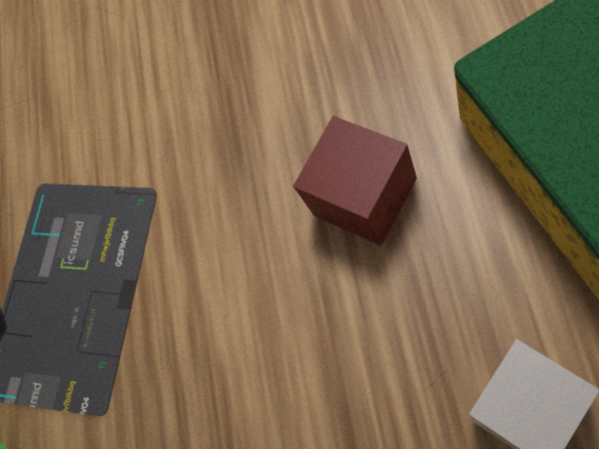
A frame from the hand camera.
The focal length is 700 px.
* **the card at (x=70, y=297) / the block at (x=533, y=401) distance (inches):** 7
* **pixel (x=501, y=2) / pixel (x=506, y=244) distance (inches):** 4
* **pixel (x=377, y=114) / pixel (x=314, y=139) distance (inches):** 1
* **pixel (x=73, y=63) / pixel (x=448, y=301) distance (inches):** 8
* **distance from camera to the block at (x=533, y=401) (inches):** 7
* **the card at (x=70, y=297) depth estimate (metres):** 0.26
